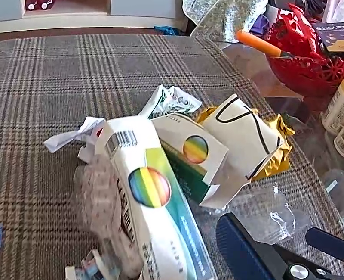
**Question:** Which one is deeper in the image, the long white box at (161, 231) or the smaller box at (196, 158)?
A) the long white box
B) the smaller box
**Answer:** B

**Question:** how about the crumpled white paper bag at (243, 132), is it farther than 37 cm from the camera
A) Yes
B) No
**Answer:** B

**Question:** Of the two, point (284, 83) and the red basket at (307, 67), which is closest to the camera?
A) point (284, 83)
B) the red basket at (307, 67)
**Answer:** B

